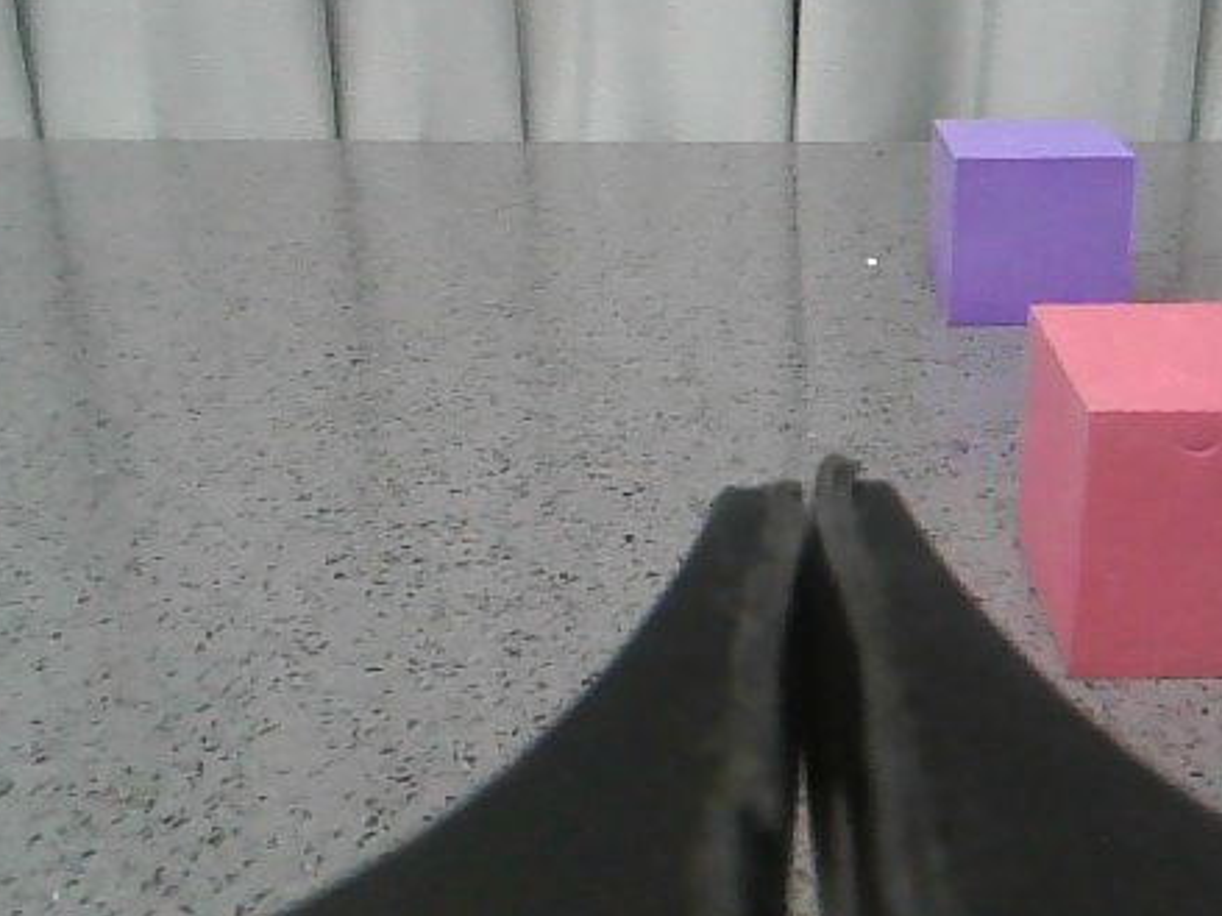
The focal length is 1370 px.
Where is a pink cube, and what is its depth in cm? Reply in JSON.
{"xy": [1206, 446], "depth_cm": 27.1}
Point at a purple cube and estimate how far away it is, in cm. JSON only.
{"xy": [1034, 196], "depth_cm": 45.9}
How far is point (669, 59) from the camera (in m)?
0.698
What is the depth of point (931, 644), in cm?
8.4
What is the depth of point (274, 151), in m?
0.690
